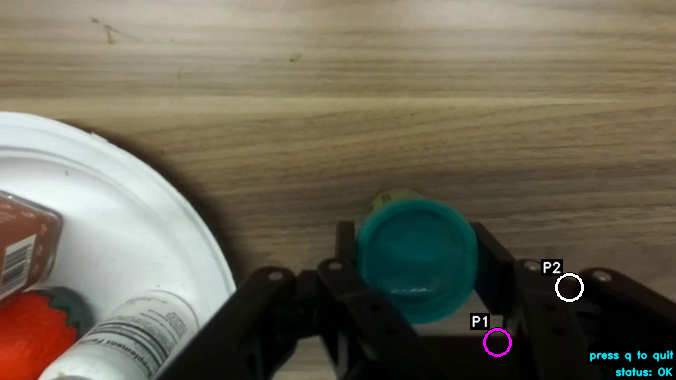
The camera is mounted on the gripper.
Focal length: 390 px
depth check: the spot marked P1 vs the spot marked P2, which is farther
The spot marked P2.

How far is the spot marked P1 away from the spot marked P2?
About 4.5cm.

